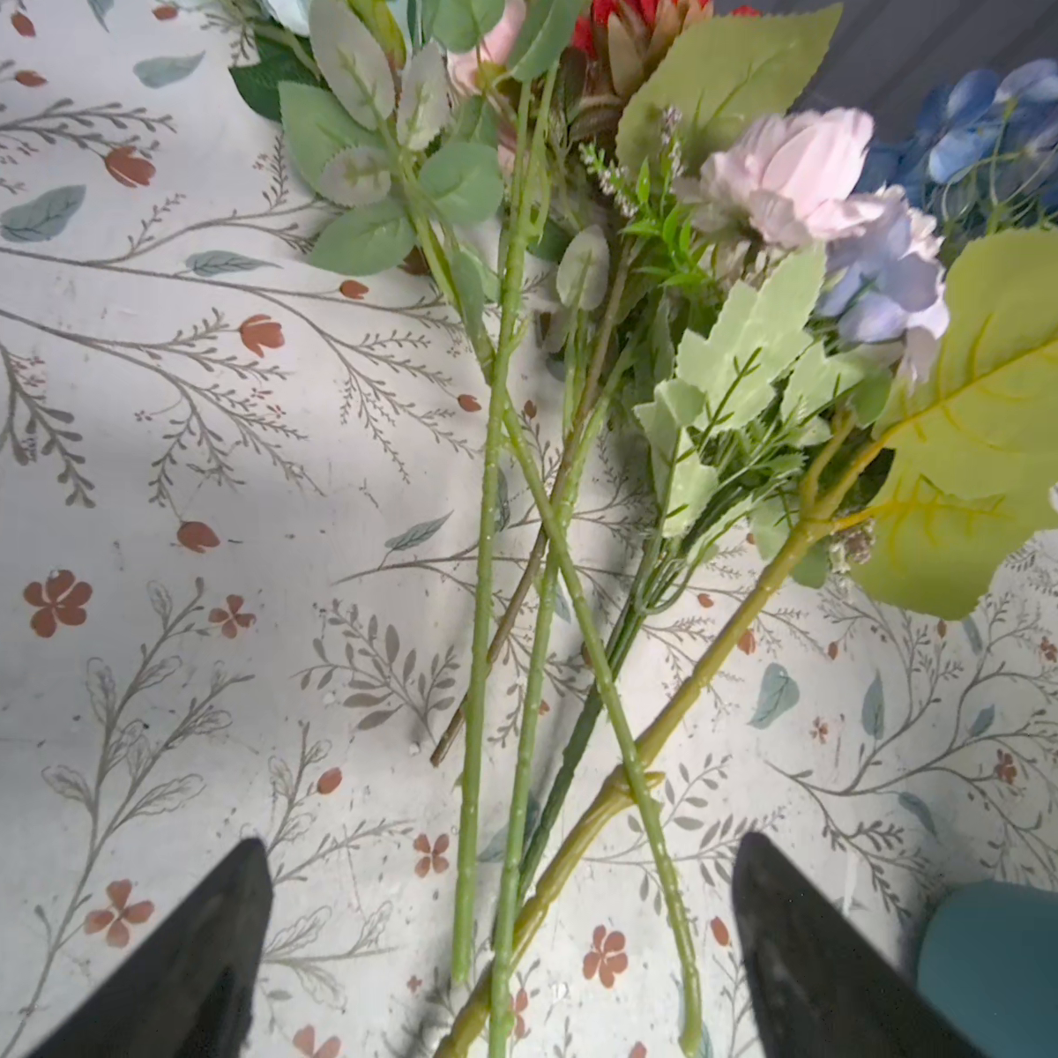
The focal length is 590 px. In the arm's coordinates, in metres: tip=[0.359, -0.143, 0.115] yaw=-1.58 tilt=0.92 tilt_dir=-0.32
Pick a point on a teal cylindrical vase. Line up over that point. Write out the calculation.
Teal cylindrical vase: pixel (1054, 975)
Where the gripper would land: (369, 836)
Gap right in the image ≈ 0.223 m
Gap up in the image ≈ -0.044 m
Image right, in the arm's axes = (cos(yaw), sin(yaw)) = (cos(-1.58), sin(-1.58)) = (-0.009, -1.000)
Image up, in the arm's axes = (-sin(yaw), cos(yaw)) = (1.000, -0.009)
Move = gap right * image right + gap up * image up = 0.223 * (-0.009, -1.000) + (-0.044) * (1.000, -0.009) = (-0.046, -0.223) m
New position = tip + move = (0.359, -0.143) + (-0.046, -0.223) = (0.313, -0.366) m
Distance to move = sqrt((-0.046)^2 + (-0.223)^2) = 0.228 m
Lined up before moving (within 0.02 m)? 0.228 >= 0.02, so no
